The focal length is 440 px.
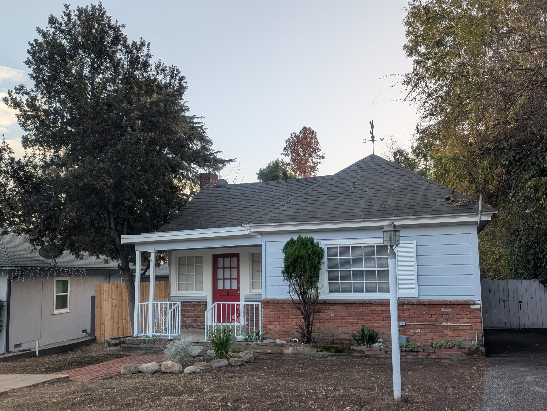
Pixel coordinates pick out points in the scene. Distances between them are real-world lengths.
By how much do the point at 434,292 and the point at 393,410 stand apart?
459cm

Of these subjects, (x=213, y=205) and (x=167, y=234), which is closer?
(x=167, y=234)

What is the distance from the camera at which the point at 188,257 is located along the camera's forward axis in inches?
526

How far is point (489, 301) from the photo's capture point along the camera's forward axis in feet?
50.4

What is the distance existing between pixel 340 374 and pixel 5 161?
418 inches

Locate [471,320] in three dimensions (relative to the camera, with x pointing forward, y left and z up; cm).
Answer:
(872, -394, -229)

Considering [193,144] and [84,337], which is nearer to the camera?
[84,337]

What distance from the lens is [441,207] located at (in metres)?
9.29

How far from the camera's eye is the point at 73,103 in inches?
484

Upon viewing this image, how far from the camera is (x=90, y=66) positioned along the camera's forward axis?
13.2 meters

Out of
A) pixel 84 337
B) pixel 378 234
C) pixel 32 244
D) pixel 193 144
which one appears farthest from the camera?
pixel 193 144

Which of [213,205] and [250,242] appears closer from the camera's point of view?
[250,242]

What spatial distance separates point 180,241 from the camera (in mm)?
11737

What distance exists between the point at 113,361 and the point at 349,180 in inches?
277

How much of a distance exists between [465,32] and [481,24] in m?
0.73

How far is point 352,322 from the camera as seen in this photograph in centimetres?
954

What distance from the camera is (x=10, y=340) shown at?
12.8 meters

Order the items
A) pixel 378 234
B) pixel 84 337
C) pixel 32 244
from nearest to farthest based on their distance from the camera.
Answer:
pixel 378 234
pixel 32 244
pixel 84 337

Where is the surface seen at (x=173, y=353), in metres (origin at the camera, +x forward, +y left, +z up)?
(8.19, 1.87, -2.77)

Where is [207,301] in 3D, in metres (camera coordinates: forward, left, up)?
(12.78, 1.91, -2.79)

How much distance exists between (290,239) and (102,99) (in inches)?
261

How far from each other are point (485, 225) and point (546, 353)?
10.1ft

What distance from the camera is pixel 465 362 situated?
8015mm
